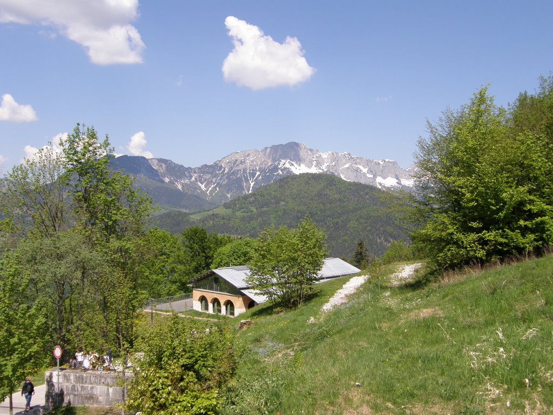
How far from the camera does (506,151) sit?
62.3 ft

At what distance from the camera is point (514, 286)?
12688mm

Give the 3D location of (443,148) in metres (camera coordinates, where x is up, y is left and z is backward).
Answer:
(3.49, -9.94, -23.12)

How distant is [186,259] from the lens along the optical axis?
250 ft

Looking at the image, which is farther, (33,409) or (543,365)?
(33,409)

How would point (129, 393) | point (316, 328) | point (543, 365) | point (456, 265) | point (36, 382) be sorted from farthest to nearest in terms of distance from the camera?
point (36, 382) > point (456, 265) > point (316, 328) > point (129, 393) > point (543, 365)

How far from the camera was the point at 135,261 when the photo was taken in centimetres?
2748

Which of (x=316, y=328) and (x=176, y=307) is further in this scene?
(x=176, y=307)

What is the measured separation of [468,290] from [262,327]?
1381 cm

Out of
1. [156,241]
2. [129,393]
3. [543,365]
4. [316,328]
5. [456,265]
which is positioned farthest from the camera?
[156,241]

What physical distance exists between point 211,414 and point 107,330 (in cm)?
1514

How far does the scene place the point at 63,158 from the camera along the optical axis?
2698 centimetres

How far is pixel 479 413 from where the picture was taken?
23.2 feet

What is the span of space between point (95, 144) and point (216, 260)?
2047 inches

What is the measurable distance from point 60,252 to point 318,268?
1789cm

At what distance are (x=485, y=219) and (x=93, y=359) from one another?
63.9 ft

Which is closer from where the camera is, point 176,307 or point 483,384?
point 483,384

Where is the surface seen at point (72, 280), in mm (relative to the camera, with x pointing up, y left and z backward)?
(-4339, 12119, -23047)

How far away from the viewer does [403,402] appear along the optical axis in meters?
7.95

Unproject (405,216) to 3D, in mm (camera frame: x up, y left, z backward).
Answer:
(-575, -7866, -23641)

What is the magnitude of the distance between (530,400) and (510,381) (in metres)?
0.65

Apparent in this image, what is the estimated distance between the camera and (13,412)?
1802 cm

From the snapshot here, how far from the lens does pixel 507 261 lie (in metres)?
17.4
